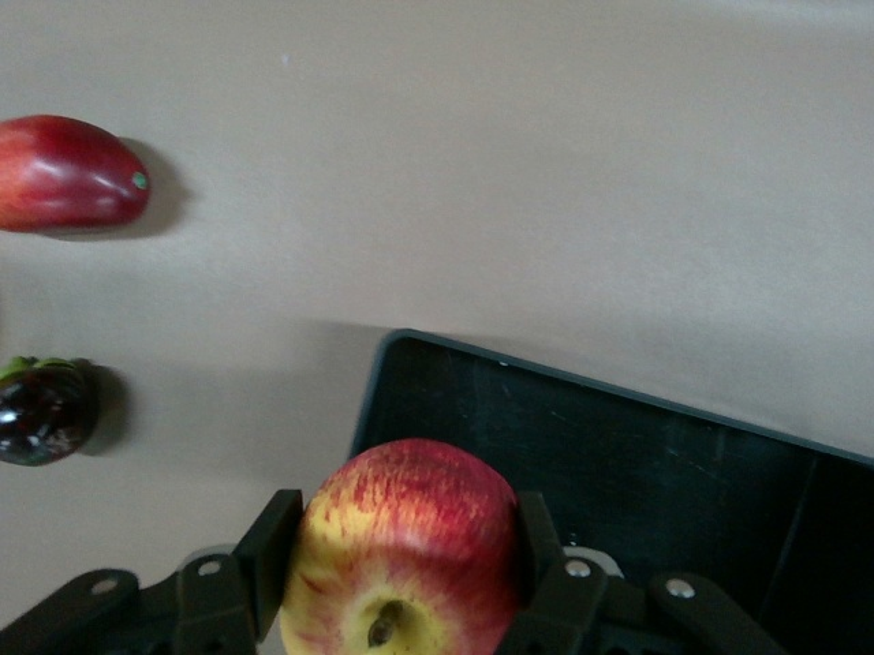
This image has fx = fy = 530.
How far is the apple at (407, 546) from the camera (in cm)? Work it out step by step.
Real size ≈ 5.7 cm
Edges: (295, 546), (518, 546)
Apparent size = 518 − 295 = 223 px
Depth = focal length × real size ÷ apparent size = 530 × 5.7 ÷ 223 = 13.5 cm
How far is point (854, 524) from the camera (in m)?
0.33
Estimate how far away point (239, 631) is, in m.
0.09
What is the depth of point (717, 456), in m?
0.36
